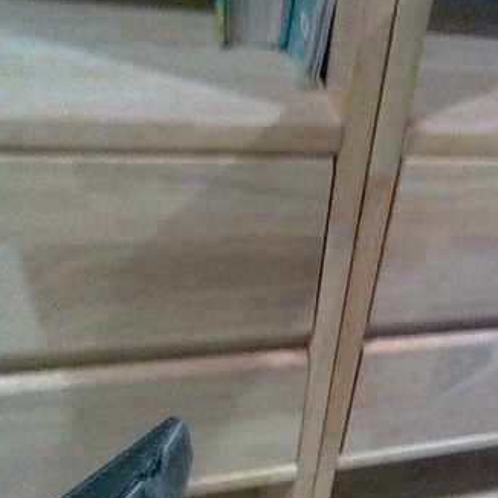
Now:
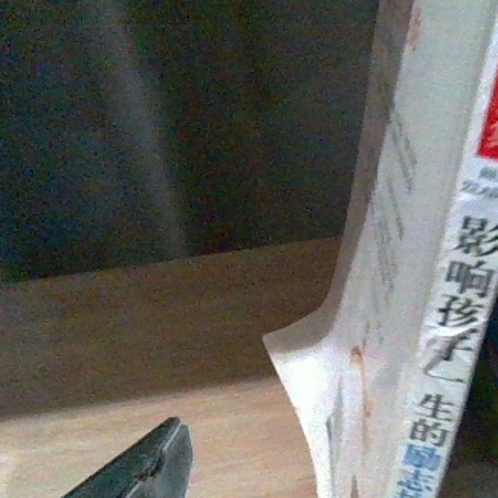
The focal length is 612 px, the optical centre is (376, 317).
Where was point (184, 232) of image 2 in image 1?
out of view
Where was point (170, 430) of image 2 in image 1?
on the gripper
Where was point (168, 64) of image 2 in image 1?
out of view
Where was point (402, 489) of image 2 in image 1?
out of view
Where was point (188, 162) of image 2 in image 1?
out of view
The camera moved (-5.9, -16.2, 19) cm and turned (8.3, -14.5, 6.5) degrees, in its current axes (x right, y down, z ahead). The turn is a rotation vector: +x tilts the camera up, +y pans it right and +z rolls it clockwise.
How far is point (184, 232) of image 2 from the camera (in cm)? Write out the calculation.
Match in image 1: out of view, so can't triangulate
Depth by eye: about 45.5 cm
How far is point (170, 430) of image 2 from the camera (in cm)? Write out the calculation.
Match in image 1: it moves with the camera, so can't triangulate
Depth by eye: about 9.4 cm
